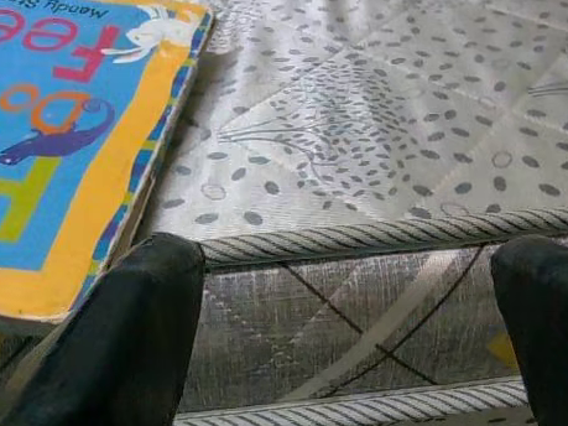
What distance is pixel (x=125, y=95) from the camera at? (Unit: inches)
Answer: Roughly 8.7 inches.
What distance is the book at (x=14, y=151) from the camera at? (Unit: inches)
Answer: Roughly 7.6 inches.
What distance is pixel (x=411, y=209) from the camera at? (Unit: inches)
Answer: Roughly 7.6 inches.
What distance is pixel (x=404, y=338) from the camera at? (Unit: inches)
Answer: Roughly 7.3 inches.
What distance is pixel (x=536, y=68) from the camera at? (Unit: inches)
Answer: Roughly 10.4 inches.
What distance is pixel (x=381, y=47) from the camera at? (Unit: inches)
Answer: Roughly 11.2 inches.
